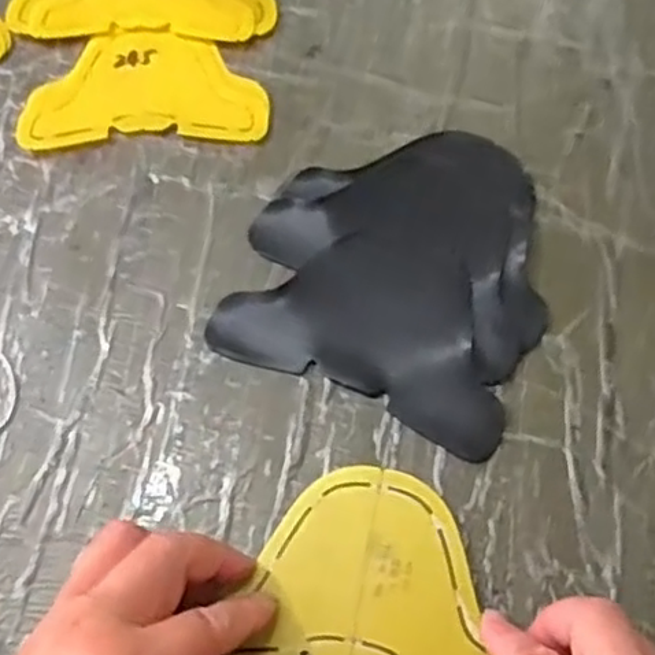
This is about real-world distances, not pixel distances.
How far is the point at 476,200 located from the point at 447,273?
41 millimetres

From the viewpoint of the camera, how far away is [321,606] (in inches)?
13.45

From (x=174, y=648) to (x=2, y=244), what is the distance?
0.761 feet

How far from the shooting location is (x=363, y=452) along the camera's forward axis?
0.370m

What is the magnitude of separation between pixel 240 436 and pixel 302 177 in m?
0.135

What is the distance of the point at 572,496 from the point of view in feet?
1.182

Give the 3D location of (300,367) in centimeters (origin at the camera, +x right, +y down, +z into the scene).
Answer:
(-1.2, 1.9, 38.8)

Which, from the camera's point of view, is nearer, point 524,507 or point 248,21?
point 524,507

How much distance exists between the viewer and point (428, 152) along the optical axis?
1.397 ft

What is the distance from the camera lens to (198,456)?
37.3 cm

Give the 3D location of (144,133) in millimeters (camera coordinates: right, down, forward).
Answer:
(-95, -100, 442)

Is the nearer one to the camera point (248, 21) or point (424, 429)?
point (424, 429)

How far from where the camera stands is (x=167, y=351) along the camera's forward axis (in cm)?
39.5

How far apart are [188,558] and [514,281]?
0.198 m

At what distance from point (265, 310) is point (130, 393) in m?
0.073

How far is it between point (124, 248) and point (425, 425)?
0.173 metres

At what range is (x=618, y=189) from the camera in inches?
16.57

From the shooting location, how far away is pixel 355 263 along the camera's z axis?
0.404 meters

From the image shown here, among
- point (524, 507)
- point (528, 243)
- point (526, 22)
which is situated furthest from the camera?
point (526, 22)

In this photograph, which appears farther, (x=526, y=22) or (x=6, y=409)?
(x=526, y=22)

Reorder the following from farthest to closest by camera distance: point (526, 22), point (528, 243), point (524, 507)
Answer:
point (526, 22) → point (528, 243) → point (524, 507)

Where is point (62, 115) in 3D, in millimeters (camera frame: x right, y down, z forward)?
(-139, -110, 445)

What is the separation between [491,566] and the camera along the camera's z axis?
1.144 feet
